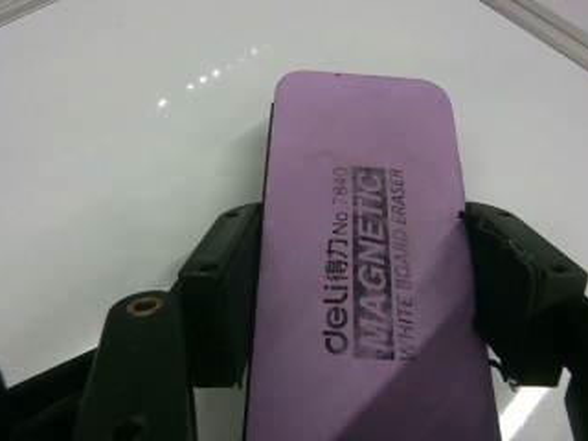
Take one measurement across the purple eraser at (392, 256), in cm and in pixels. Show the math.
True span ≈ 4.5 cm
Opposite edges: (261, 256), (469, 256)
Apparent span = 469 - 261 = 208 px
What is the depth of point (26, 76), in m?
0.14
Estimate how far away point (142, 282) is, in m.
0.12
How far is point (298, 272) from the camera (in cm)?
8.2
